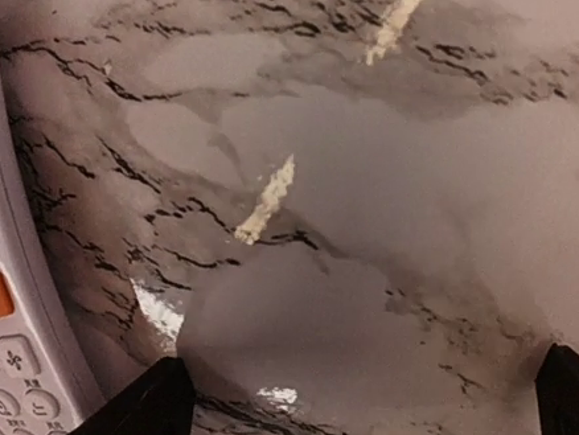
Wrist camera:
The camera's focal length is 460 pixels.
How far apart sideways are the gripper tips and the white remote control at (16, 366), and in what direction in centimeters?
Answer:
left by 7.5cm
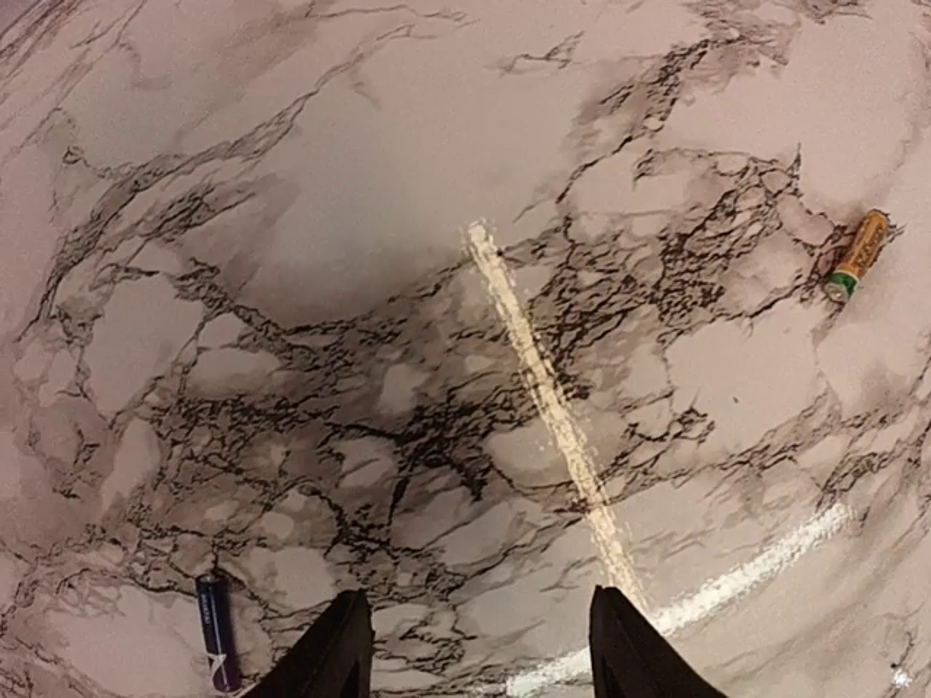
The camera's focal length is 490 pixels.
How far apart sideways are the gripper tips and the dark blue battery at (211, 585), and in what direction in centimeters?
Answer:
left by 8.6cm
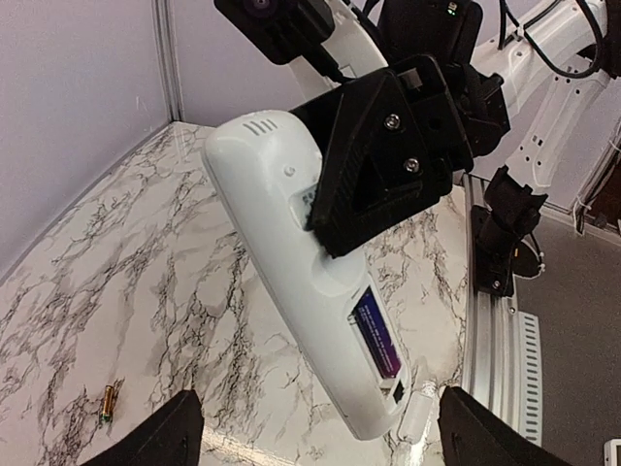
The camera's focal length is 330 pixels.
How far apart sideways are the gripper tips and the battery at (367, 315), and in what direction in centimeters?
Answer:
right by 1.8cm
